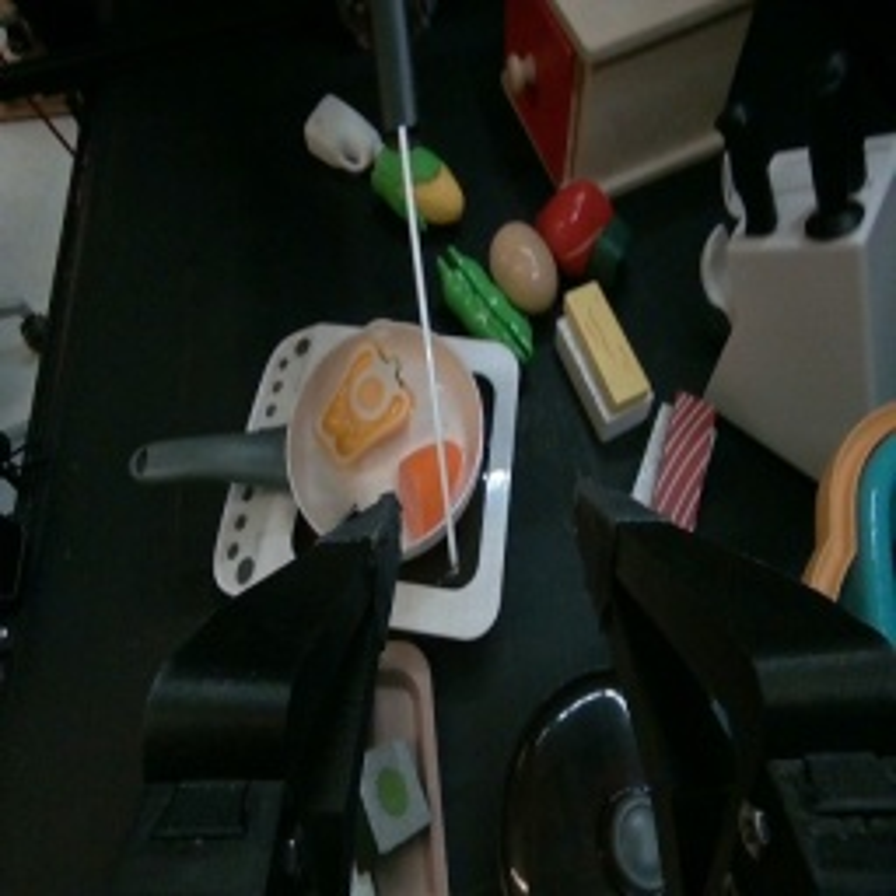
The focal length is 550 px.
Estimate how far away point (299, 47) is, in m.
0.66
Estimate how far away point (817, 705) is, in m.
0.07
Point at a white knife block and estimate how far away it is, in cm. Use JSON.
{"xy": [810, 351], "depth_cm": 30.5}
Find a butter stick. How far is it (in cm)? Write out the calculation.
Pixel: (621, 379)
Edges: (584, 355), (625, 335)
Size in pixels = √((625 - 584)² + (355 - 335)²) = 46 px
Physical size ≈ 3.2 cm
Distance = focal length × physical size / size in pixels = 550 × 3.2 / 46 = 38.3 cm
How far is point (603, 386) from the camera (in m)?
0.37
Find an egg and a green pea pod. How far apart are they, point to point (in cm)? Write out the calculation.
Egg: pixel (519, 264), depth ≈ 41.7 cm
Green pea pod: pixel (470, 295), depth ≈ 42.3 cm
Gap across the image ≈ 4.1 cm
Depth gap = 42.3 - 41.7 = 0.6 cm
Distance = √(gap across the image² + depth gap²) = √(4.1² + 0.6²) = 4.1 cm
